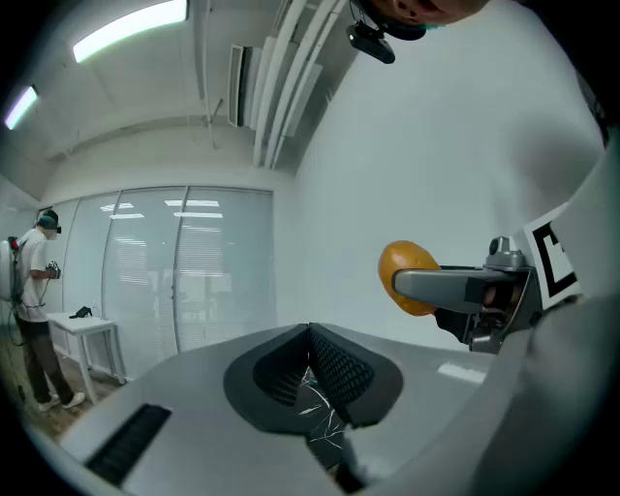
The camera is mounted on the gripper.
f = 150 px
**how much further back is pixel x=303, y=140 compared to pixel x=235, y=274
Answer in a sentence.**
It's 0.60 m farther away.

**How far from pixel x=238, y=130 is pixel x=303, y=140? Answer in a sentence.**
The distance is about 1.09 m.

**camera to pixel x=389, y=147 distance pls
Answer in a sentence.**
It's about 0.51 m away.

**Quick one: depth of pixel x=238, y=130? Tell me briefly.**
Looks like 1.84 m.

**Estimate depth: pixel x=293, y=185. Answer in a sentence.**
The depth is 1.95 m.

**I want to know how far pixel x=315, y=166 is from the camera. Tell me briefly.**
Maybe 1.31 m.

